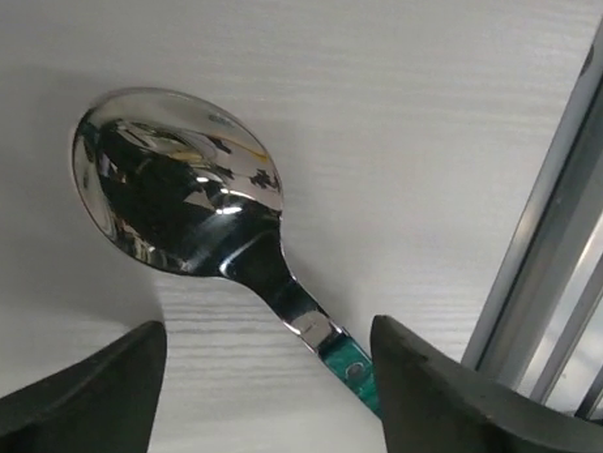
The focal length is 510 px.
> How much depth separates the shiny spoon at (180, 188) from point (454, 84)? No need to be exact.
Around 28 mm deeper.
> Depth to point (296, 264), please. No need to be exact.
Roughly 151 mm from the viewpoint.
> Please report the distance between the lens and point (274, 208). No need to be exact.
125 mm from the camera.
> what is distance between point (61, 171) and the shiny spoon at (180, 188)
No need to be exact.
32 mm or so.
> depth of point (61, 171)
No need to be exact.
120 mm or so.
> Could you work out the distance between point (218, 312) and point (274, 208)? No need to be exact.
43 mm
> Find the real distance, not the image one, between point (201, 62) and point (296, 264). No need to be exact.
Looks like 62 mm.
